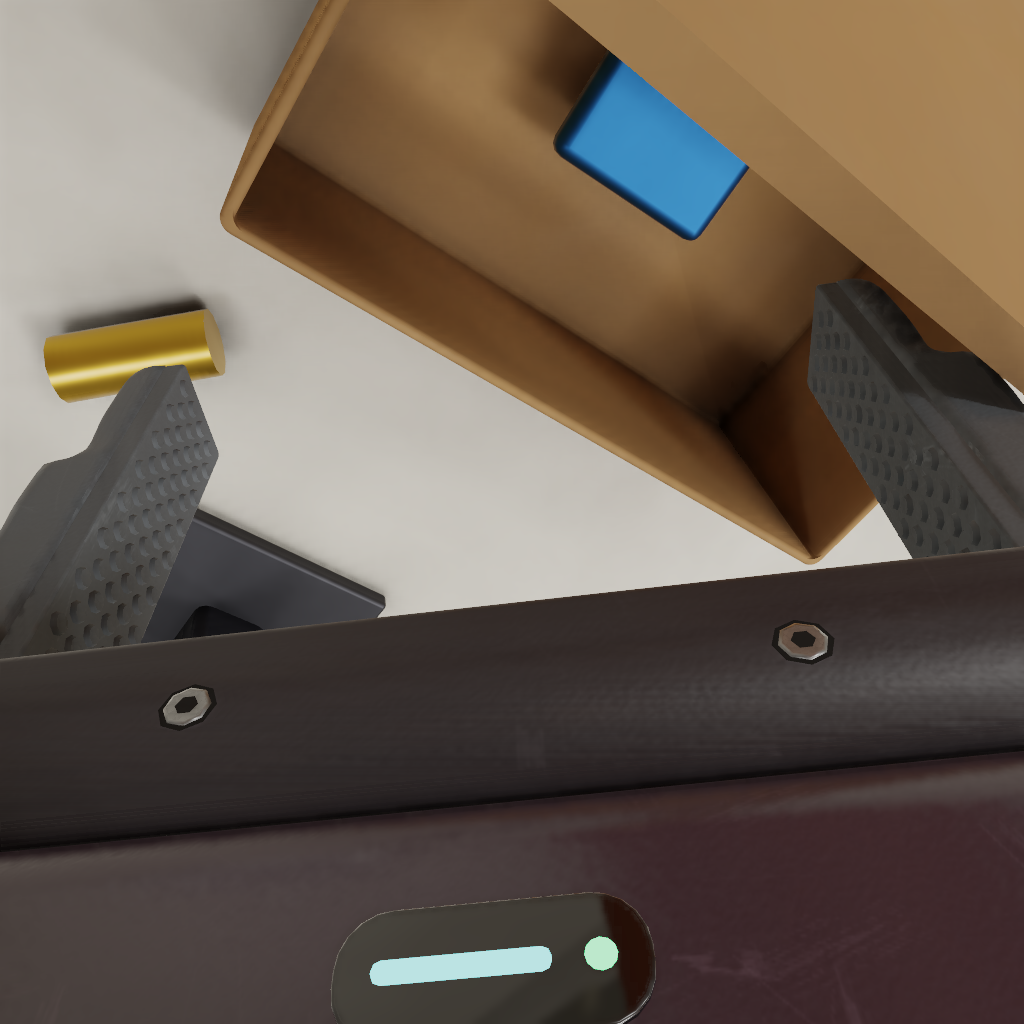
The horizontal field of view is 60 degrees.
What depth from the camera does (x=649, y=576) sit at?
39.3 cm

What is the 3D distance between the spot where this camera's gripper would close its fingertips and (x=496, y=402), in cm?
17.2

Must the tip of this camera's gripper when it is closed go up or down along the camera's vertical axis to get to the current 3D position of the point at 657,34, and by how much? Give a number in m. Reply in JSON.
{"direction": "up", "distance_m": 0.018}

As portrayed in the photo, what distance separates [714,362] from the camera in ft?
1.096

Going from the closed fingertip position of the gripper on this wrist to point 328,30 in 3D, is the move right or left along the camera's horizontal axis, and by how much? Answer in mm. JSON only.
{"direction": "left", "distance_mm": 35}

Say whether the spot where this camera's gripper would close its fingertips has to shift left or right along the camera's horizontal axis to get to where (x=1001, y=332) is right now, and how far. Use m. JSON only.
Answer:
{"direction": "right", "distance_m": 0.058}

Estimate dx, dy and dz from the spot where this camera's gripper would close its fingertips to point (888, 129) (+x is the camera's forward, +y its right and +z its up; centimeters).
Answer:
(-6.2, 4.4, 1.8)

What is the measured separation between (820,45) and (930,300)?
3.0cm

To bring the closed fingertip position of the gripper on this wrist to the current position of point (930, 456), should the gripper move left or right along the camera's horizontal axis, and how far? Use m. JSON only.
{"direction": "right", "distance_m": 0.055}

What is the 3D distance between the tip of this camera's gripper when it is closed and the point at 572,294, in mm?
158

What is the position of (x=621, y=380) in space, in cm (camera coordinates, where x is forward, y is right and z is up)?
(30.7, 3.8, 4.5)

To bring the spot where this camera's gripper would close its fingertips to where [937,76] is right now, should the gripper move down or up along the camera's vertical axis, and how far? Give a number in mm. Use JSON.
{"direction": "up", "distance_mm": 32}

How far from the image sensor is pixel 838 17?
103 millimetres

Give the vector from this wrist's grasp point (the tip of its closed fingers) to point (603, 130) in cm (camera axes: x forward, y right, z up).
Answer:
(8.9, 2.8, 8.2)

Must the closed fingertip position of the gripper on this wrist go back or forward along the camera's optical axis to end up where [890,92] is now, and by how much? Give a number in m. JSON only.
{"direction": "back", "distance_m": 0.057}

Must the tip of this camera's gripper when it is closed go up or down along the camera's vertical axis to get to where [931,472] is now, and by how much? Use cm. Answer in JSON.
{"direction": "down", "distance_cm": 2.0}

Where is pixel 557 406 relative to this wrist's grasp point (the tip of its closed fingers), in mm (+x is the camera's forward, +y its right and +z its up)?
(76, 14, 3)

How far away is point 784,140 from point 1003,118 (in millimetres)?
65

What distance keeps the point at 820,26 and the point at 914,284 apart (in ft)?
0.100

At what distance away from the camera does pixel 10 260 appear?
279mm
